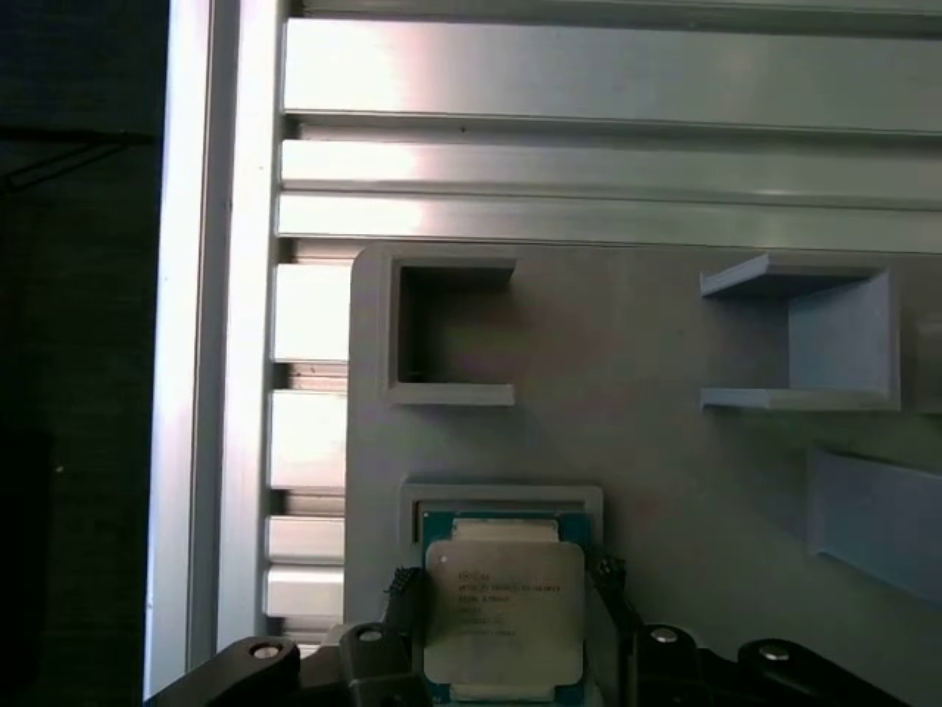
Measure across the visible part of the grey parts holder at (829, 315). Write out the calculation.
Actual size: about 4.6 cm
Edge pixels: (730, 332), (898, 332)
Size in the image = 898 - 730 = 168 px
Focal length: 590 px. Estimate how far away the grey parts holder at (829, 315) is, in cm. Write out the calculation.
Distance = focal length * actual size / size in the image = 590 * 4.6 / 168 = 16.2 cm
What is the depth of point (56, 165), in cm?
93.2
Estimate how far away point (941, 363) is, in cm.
17.6
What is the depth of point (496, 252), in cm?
18.0
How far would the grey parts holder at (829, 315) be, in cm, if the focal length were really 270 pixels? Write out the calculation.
Distance = focal length * actual size / size in the image = 270 * 4.6 / 168 = 7.4 cm
